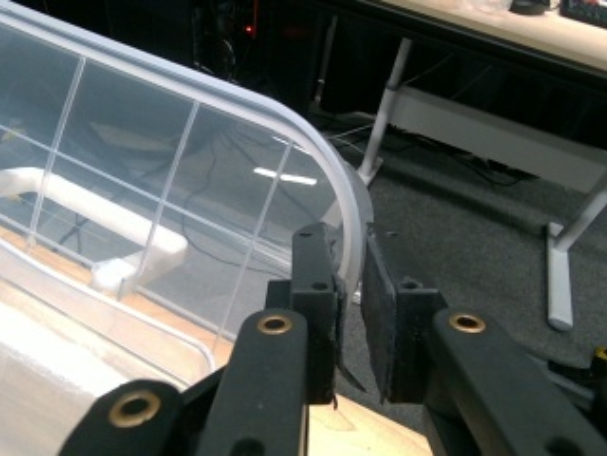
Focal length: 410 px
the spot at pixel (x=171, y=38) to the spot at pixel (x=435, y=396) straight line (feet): 4.7
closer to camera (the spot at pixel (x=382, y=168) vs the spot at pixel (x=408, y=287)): spot at pixel (x=408, y=287)
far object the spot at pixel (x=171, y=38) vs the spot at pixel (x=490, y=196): spot at pixel (x=490, y=196)
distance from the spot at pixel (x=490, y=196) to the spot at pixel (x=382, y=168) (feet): 1.4
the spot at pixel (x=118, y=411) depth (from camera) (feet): 0.2
